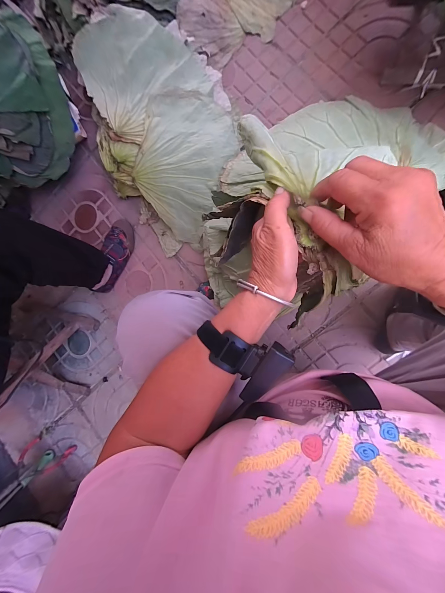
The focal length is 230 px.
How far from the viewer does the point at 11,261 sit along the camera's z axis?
45.3 cm

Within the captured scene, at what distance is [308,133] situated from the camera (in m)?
0.561

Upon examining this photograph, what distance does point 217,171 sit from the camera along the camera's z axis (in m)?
0.648

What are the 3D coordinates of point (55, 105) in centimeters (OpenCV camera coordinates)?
(-43.6, -49.9, 60.2)

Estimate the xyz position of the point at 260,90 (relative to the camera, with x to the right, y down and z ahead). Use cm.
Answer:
(11.5, -62.4, 69.5)

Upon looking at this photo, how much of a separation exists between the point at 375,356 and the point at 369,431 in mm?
546

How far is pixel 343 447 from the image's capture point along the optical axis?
0.660 ft

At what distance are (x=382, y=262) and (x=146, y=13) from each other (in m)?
0.920

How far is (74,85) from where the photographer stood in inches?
30.78

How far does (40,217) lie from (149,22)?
27.01 inches

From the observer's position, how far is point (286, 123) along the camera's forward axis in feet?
1.974

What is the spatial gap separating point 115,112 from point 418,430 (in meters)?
0.911

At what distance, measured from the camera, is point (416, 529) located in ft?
0.496

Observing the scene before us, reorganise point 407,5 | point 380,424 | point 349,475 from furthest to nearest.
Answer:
point 407,5
point 380,424
point 349,475

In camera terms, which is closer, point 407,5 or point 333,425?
point 333,425

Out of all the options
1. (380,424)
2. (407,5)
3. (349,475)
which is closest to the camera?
(349,475)

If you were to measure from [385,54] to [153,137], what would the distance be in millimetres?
676

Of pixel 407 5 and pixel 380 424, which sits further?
pixel 407 5

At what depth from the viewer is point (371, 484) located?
0.585 feet

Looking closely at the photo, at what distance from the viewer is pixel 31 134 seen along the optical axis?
2.006 feet

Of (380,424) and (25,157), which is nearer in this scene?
(380,424)

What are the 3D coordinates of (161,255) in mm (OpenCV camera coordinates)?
(-203, -137, 770)

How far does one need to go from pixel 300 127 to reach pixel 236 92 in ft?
0.929
